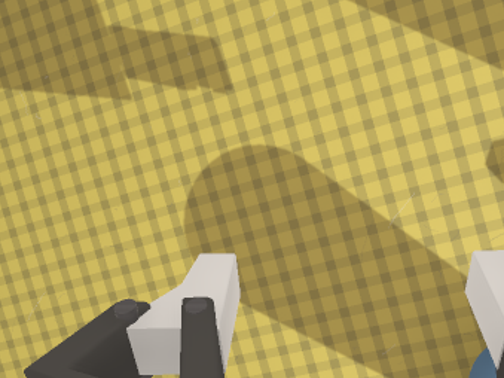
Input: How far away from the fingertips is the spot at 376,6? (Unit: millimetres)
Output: approx. 144 millimetres
